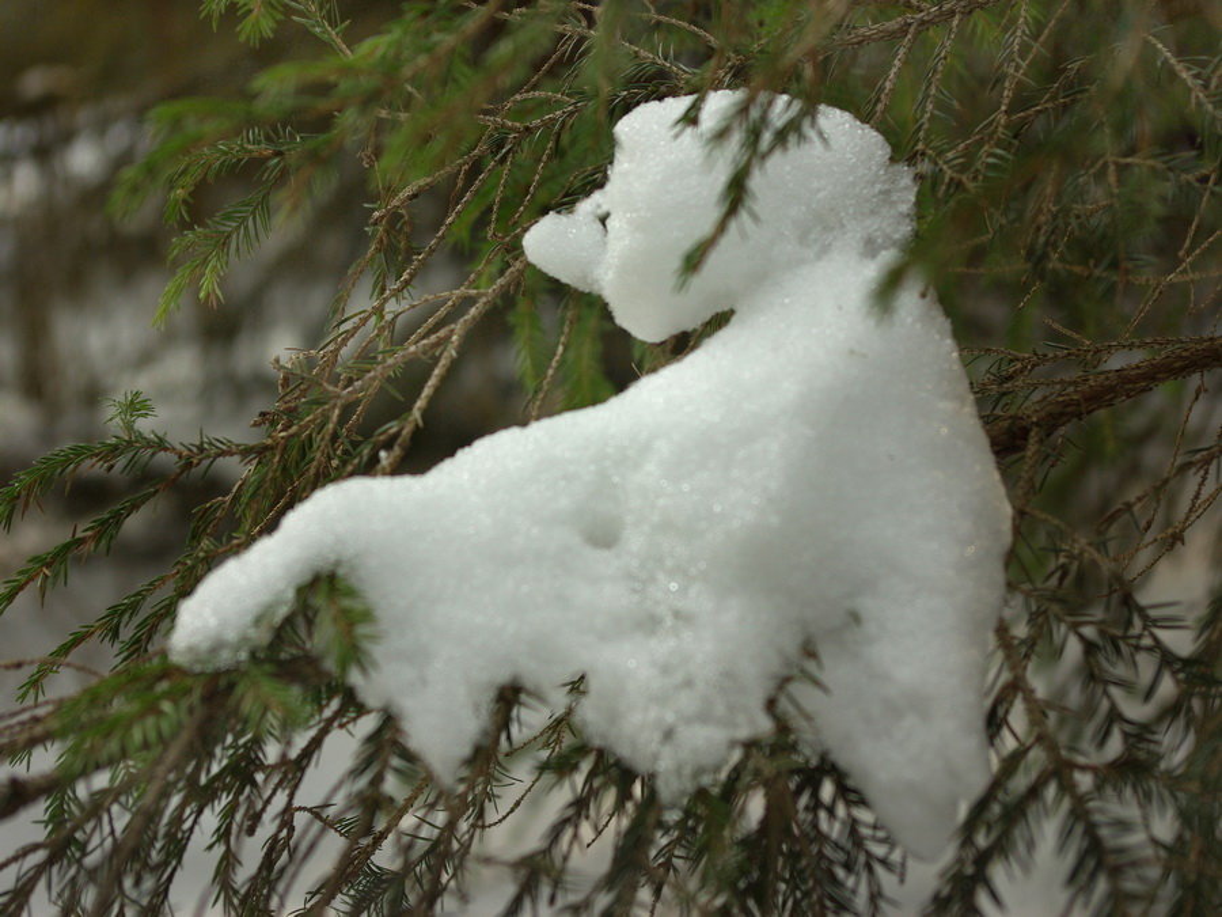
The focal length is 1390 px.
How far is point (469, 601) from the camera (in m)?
0.415
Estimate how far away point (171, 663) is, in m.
0.408
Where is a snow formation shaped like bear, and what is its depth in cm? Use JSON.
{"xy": [699, 500], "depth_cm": 41.5}
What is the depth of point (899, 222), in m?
0.467
